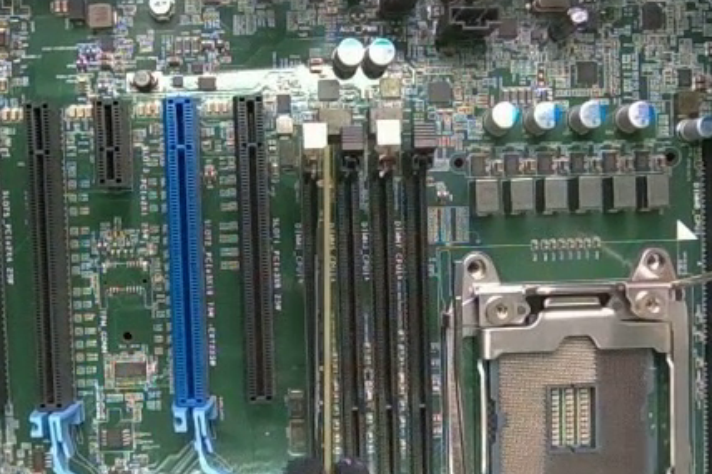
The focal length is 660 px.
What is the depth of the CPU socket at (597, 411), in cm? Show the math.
Actual span: about 7.4 cm
Edges: (456, 416), (689, 409)
Span in pixels = sqrt((689 - 456)^2 + (416 - 409)^2) = 233 px
Depth = focal length * actual span / span in pixels = 660 * 7.4 / 233 = 21.0 cm
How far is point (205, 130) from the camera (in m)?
0.20
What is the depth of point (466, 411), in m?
0.20
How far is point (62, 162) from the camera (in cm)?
19.6
